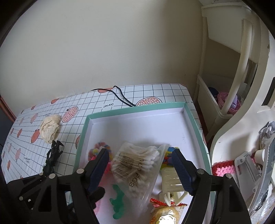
relative depth pixel column 88, row 82 wrt the teal-rimmed box near column 137, row 109	17.4 centimetres.
dist the teal-rimmed box near column 137, row 109 to pixel column 89, row 181	18.2 centimetres.
pixel column 150, row 90 distance from viewpoint	31.0 centimetres.
pixel column 89, row 181 depth from viewpoint	6.5 centimetres.
pixel column 60, row 104 depth value	35.2 centimetres.
